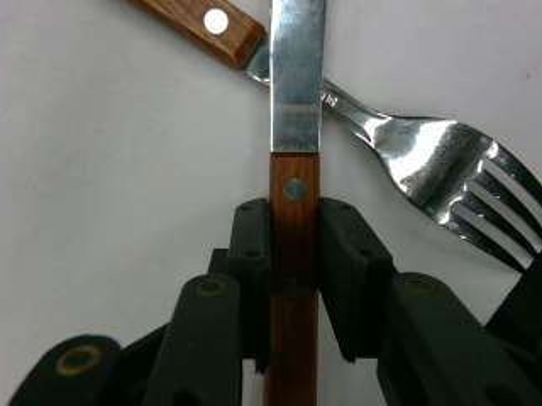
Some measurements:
what is the distance from camera to pixel (346, 171) minus the distance to the knife @ (295, 102) I'd say 21 mm.
Straight-line distance, the knife @ (295, 102) to the fork @ (420, 156)? Best guess: 35 mm.
For this image, determine the depth of the fork @ (420, 156). It's roughly 94 mm from the lens.
